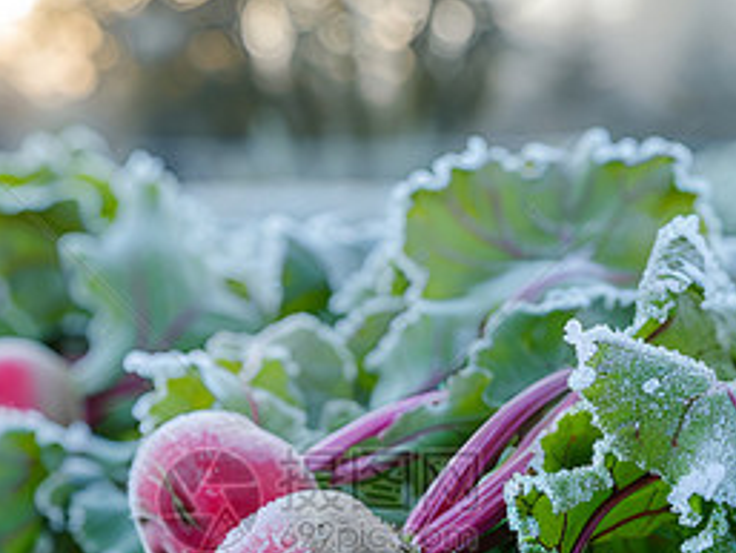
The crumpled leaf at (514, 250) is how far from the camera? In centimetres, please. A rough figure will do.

~34 cm

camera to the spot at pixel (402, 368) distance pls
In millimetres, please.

~332 mm

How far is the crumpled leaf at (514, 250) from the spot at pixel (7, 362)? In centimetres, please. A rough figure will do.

~15 cm

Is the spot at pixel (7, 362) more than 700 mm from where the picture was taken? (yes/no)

no

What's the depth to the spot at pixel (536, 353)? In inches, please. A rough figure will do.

~12 in

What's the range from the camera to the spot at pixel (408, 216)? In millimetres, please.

~333 mm

